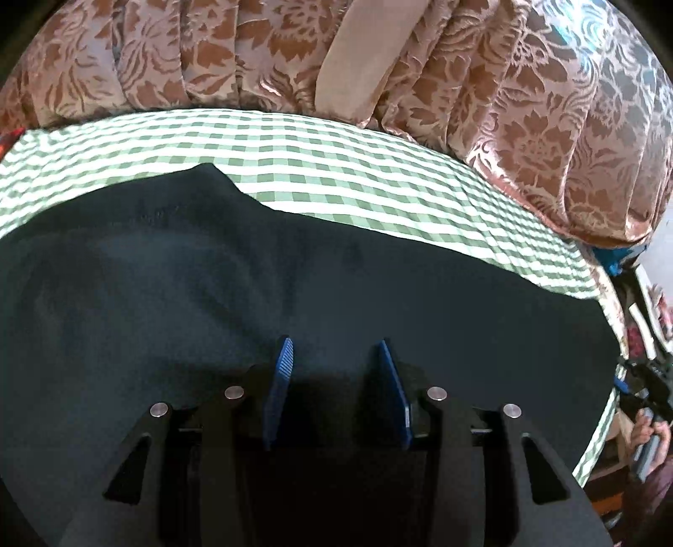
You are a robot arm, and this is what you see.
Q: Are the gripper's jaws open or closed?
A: They are open.
Q: How much farther than point (237, 395) is point (167, 240) from the camera?
A: Depth difference is 3.9 centimetres.
Q: Depth reading at point (126, 274)?
A: Point (126, 274) sits about 9.9 centimetres away.
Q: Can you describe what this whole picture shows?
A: A large piece of black fabric is spread over a green-and-white checked cloth, with shiny brown floral fabric gathered behind it. Two black gripper jaws with blue inner pads reach in from the bottom. At the right edge, a person's hand is holding a dark device.
Q: How far away does the green-and-white checked cloth near (319, 155) sit from the point where this was shot?
A: The camera is 25.5 centimetres from the green-and-white checked cloth near (319, 155).
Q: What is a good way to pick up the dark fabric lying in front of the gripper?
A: Pinch a raised fold or an edge of it and lift slowly so the cloth underneath isn't dragged along.
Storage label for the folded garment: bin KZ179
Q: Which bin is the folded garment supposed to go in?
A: The folded garment should go in bin KZ179.
Q: Checking: how far is point (197, 385) from my camera right now?
A: About 9.2 centimetres from the camera.
